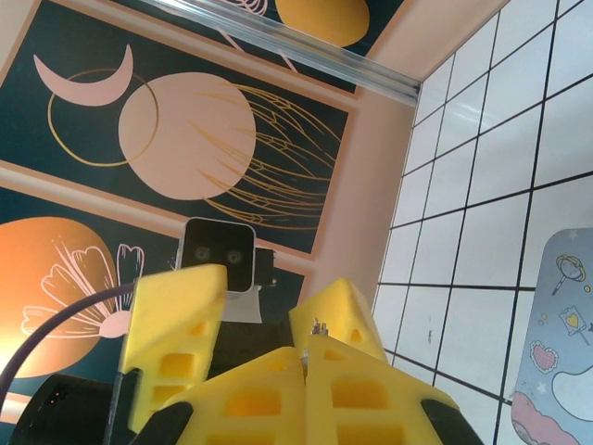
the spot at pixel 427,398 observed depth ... 6 centimeters.
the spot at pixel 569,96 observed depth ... 35 centimeters.
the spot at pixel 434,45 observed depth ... 66 centimeters.
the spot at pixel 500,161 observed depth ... 42 centimeters.
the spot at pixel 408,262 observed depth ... 56 centimeters.
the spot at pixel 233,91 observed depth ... 72 centimeters.
